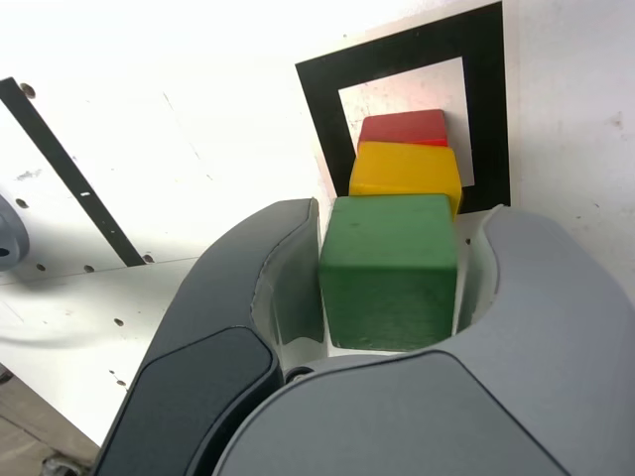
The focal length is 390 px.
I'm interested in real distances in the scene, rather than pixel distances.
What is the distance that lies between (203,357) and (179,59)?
0.189 metres

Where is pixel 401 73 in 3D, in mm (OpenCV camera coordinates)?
(43, -82, 191)

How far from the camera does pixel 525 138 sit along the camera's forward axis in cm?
19.8

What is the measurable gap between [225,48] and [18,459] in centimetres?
325.3

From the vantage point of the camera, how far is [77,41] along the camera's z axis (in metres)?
0.211

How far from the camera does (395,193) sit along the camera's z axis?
140 millimetres

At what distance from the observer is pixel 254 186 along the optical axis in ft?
0.810

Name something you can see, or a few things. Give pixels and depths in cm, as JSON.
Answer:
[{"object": "thin black strip", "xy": [59, 164], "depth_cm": 26.5}]

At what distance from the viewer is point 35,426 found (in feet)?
7.136

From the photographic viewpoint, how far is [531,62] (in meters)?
0.178

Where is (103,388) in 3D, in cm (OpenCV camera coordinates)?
(-25.1, 17.8, 45.7)

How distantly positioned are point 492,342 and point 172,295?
0.307m

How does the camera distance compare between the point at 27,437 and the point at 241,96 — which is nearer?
the point at 241,96

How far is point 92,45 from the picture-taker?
211mm

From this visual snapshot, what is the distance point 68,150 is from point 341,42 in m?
0.194

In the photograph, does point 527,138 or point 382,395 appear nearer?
point 382,395

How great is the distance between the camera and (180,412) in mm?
62

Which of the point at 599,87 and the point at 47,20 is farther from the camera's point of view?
the point at 47,20
